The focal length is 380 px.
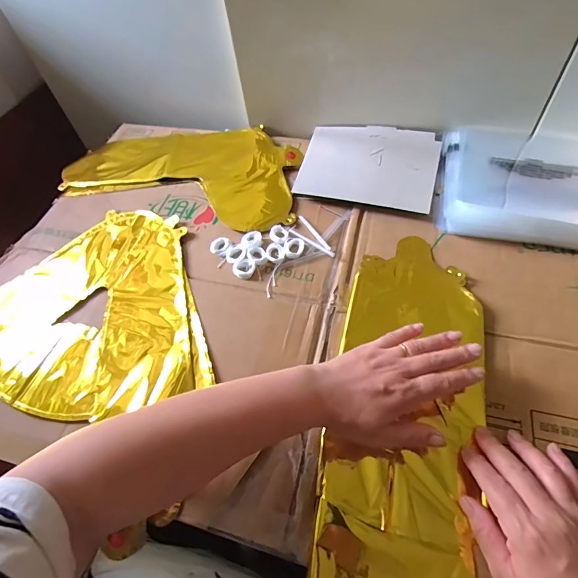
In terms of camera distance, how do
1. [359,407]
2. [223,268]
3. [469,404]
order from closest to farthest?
[359,407] → [469,404] → [223,268]

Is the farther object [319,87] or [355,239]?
[319,87]

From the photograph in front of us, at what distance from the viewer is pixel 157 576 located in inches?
17.55

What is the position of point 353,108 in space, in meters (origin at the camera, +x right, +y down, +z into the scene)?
(0.120, -0.339, 0.704)

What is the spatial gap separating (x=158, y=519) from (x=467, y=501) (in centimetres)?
27.0

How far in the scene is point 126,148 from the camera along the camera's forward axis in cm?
68.7

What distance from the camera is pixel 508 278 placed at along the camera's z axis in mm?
450

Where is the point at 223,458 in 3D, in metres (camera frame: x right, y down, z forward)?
(-0.051, 0.132, 0.292)

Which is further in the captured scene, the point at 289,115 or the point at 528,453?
the point at 289,115

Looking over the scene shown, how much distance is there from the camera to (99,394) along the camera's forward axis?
0.405m

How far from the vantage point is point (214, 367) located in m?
0.413

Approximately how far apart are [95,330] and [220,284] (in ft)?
0.529

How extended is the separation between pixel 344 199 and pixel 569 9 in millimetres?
430

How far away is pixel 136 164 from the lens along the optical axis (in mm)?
634

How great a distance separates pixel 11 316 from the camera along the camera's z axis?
479mm

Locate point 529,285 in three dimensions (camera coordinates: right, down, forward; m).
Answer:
(0.283, -0.004, 0.442)

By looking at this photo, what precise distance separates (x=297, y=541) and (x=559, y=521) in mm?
202

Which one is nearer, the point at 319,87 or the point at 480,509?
the point at 480,509

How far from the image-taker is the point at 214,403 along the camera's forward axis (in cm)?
28.3

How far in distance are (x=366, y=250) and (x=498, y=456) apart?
26.9 centimetres

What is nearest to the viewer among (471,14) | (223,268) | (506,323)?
(506,323)

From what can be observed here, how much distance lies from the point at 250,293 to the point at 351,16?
1.595 feet

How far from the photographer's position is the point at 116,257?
52.0cm
